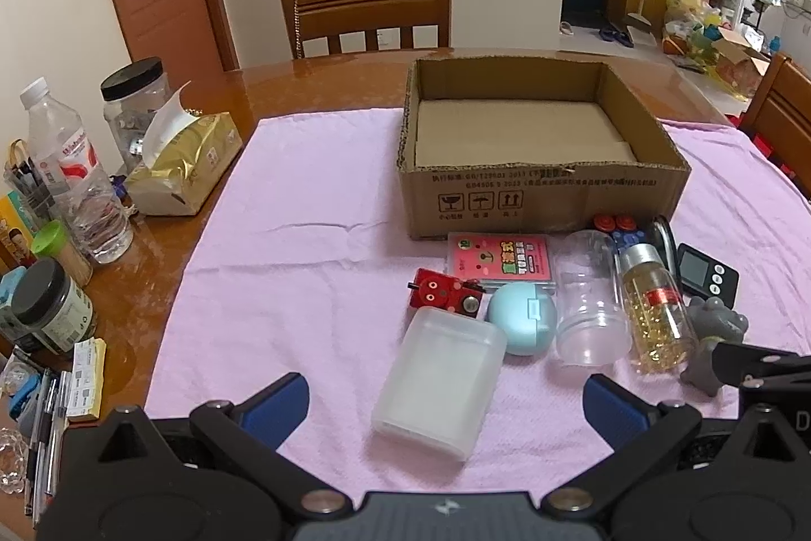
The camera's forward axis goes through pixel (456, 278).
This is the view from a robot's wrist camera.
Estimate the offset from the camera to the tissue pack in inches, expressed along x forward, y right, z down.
(14.5, -11.1, -3.9)

